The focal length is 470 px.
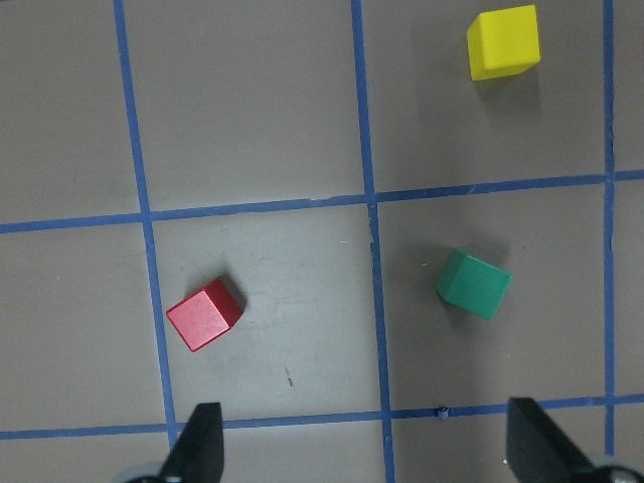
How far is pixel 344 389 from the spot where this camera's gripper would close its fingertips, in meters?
0.37

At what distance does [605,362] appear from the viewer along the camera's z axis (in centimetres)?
49.4

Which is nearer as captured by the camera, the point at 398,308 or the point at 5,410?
the point at 398,308

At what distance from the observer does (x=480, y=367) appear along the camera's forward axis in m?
0.50

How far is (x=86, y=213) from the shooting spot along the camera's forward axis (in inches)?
19.61

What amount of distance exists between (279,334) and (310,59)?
288 millimetres

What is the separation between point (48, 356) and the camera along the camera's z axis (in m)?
0.52

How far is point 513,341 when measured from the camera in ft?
1.63

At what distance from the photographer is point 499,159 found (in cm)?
47.2

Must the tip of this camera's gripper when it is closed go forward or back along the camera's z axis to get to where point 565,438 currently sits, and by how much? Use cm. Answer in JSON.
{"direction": "back", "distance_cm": 4.2}

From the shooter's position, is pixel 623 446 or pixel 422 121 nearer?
pixel 422 121

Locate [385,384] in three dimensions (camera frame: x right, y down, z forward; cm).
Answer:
(6.7, 15.4, 50.8)

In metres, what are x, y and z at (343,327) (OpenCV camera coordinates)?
(0.020, 0.091, 0.502)

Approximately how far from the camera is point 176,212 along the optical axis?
494mm

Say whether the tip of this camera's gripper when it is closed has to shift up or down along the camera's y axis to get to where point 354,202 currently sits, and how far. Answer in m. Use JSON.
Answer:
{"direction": "up", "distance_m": 0.100}

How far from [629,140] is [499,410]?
309 mm

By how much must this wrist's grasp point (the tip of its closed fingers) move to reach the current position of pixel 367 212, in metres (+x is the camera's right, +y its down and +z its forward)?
(0.032, -0.089, 0.325)

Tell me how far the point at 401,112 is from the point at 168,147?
24.3cm

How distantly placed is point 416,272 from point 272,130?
210 mm

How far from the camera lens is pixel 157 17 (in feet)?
1.54

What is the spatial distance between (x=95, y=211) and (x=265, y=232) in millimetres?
183

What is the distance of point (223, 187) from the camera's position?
0.49m

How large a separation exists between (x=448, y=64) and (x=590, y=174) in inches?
7.13

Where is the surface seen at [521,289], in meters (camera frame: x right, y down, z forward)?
(0.206, 0.048, 0.488)

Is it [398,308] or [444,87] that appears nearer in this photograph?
[444,87]
